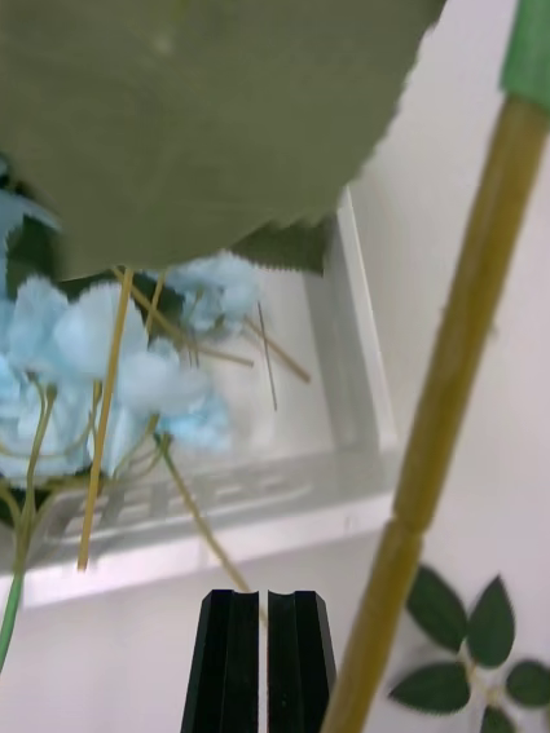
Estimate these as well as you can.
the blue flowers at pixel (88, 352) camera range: 22cm
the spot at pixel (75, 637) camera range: 31cm
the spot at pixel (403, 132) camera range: 39cm
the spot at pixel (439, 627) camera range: 35cm
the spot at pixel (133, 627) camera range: 32cm
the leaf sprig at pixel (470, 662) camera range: 36cm
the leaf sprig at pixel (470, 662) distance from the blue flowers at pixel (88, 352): 33cm
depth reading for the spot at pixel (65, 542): 23cm
